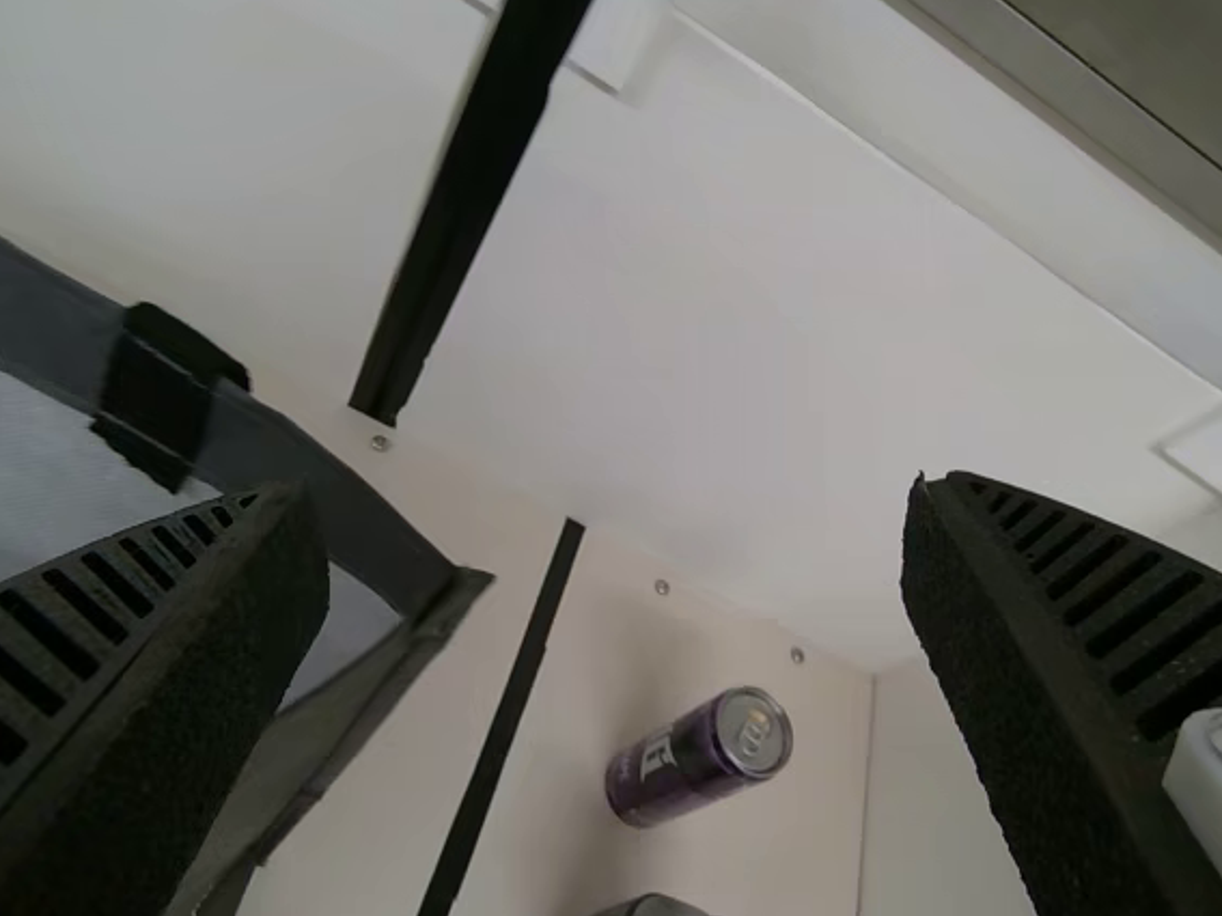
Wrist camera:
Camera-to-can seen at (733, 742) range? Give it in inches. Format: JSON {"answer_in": 19.7}
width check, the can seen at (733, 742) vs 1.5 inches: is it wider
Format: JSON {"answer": true}
